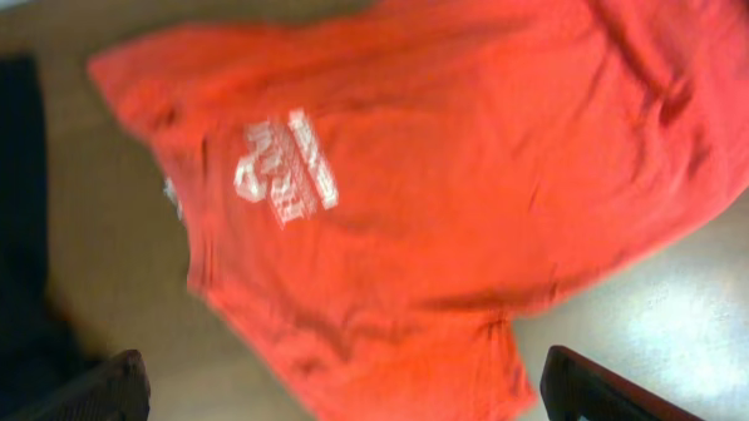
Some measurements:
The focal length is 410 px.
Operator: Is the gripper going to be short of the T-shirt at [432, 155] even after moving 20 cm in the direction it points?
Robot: Yep.
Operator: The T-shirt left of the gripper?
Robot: Nope.
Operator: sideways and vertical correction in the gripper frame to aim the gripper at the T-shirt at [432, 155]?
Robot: Right 8.4 cm, then down 4.6 cm.
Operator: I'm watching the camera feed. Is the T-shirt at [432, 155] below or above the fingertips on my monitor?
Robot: Above.
